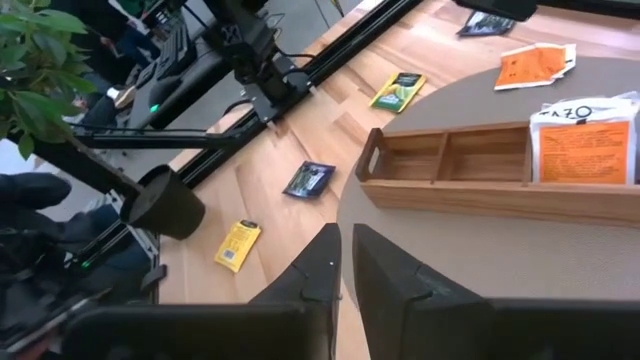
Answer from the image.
Operator: The brown wooden tray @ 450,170: how far in front of the fingers, along the direction the hand points?
Robot: about 233 mm
Operator: left or right to line up w/ the yellow-green packet @ 392,99?
Robot: right
Operator: Tell me the sideways distance I'd have to cover to line up with the brown wooden tray.
Robot: right: 131 mm
Operator: Is the gripper going to be short of the yellow-green packet @ 392,99 even after moving 700 mm in the direction it points?
Robot: no
